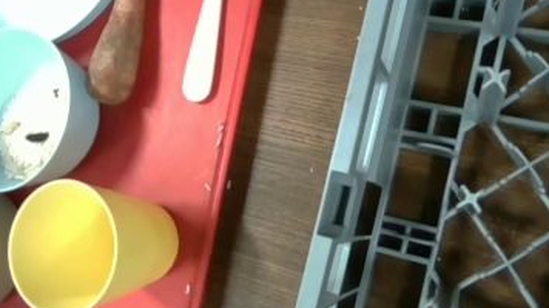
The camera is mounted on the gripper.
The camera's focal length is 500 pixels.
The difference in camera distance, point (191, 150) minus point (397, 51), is 11.0 centimeters.
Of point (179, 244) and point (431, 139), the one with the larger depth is point (179, 244).
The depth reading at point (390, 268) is 29.8 centimeters.
